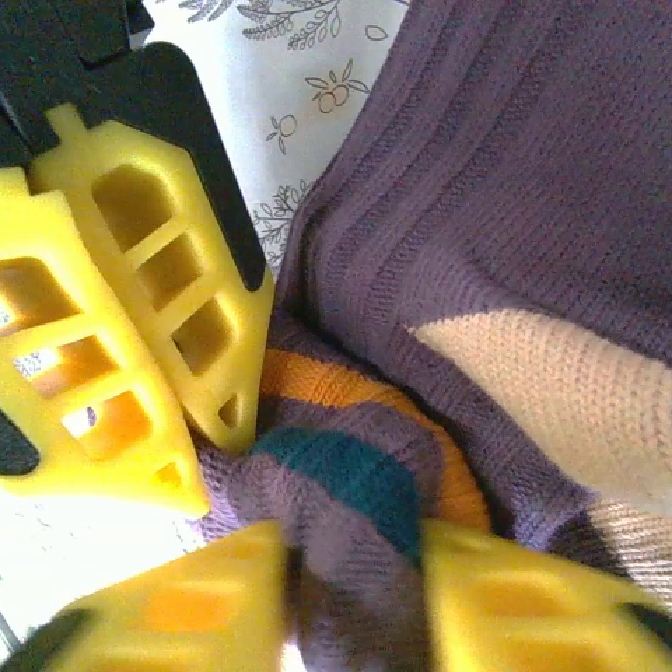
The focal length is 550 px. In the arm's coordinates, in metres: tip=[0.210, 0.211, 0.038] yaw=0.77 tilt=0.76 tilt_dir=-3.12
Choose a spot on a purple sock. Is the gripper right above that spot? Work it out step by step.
Purple sock: at (567, 168)
Going straight down, the gripper lands at: (354, 543)
Gap right in the image ≈ 0.034 m
Gap up in the image ≈ 0.062 m
Image right, in the arm's axes = (cos(yaw), sin(yaw)) = (cos(0.77), sin(0.77)) = (0.718, 0.696)
Image up, in the arm's axes = (-sin(yaw), cos(yaw)) = (-0.696, 0.718)
Move = gap right × image right + gap up × image up = 0.034 × (0.718, 0.696) + 0.062 × (-0.696, 0.718) = (-0.019, 0.068) m
New position = tip + move = (0.210, 0.211) + (-0.019, 0.068) = (0.191, 0.279) m
Length of the move = √((-0.019)² + 0.068²) = 0.071 m
Lined up (within 0.02 m)? 0.071 ≥ 0.02, so no
